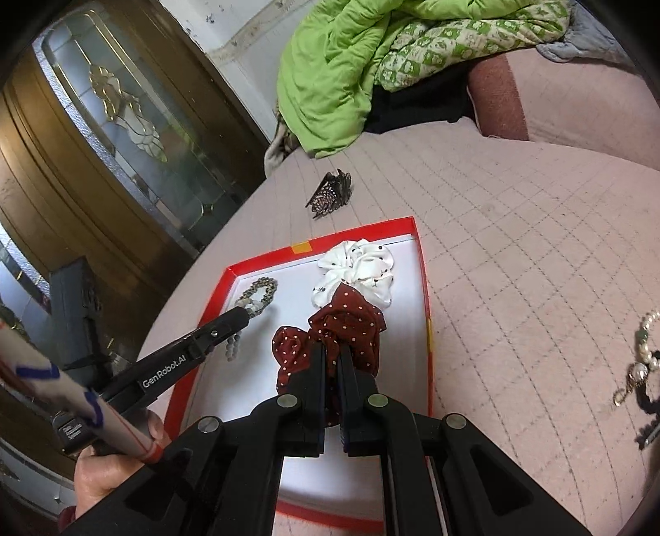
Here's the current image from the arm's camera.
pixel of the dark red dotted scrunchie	[342, 326]
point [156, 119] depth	0.618 meters
